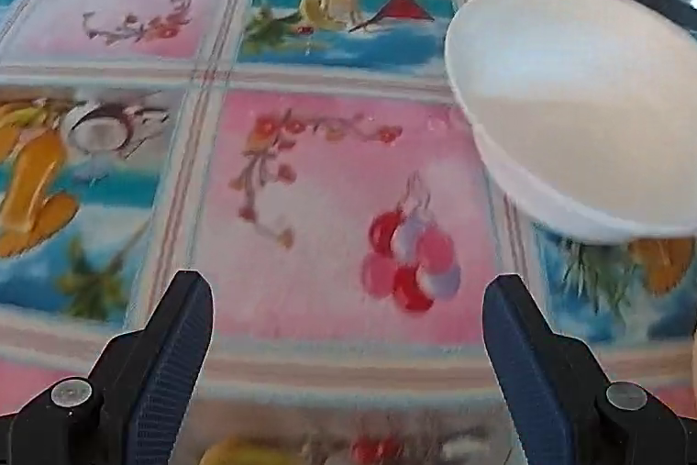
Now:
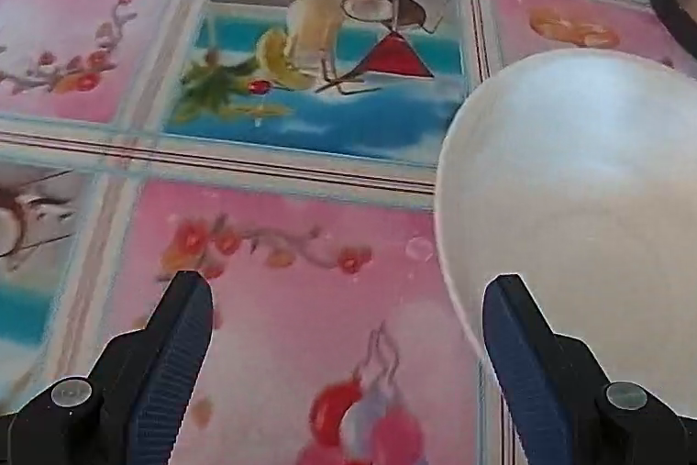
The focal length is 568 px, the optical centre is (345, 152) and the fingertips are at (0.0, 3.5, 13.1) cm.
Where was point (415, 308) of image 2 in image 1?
[439, 163]
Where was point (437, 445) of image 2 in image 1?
[465, 253]
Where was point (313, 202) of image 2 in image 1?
[356, 98]
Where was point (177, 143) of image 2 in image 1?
[248, 68]
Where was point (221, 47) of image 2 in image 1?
[272, 5]
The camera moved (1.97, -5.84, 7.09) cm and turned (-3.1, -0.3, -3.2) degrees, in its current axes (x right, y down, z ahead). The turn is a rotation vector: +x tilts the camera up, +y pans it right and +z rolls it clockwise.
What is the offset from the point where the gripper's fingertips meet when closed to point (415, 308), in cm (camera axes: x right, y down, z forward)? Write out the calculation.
Match in image 1: (439, 163)
Lens distortion: small
Without the rotation = (439, 163) rotated by (3.1, 0.3, 3.2) degrees = (442, 138)
Shift in y = 138 - 308 = -170 px
Pixels from centre = 138 - 152 = -14 px
Depth = (focal length * move down - pixels from centre * move ahead) / shift = (568 * (-5.84) - (-14) * 7.09) / (-170) = (-3317.12 - (-99.26)) / (-170) = -3217.86 / (-170) = 18.9 cm
Right of the camera: about 2.4 cm
Down from the camera: about 5.4 cm
Offset = (right, down, depth) - fingertips = (2.4, 5.4, 18.9) - (0.0, 3.5, 13.1) = (2.4, 1.9, 5.8) cm
Between the fingers? no
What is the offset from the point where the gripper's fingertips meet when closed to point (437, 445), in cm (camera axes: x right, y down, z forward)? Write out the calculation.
Match in image 1: (465, 253)
Lens distortion: too large to triangulate
Estimated depth: about 15.6 cm
Right of the camera: about 2.8 cm
Down from the camera: about 9.0 cm
Offset = (right, down, depth) - fingertips = (2.8, 9.0, 15.6) - (0.0, 3.5, 13.1) = (2.8, 5.5, 2.5) cm
Between the fingers? no
